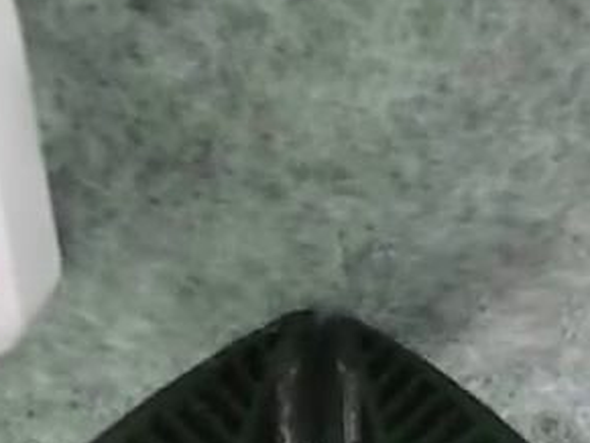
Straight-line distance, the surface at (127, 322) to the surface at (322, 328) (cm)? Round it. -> 3 cm
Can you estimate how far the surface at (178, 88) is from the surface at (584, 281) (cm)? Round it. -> 7 cm
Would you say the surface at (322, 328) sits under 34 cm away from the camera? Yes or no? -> yes
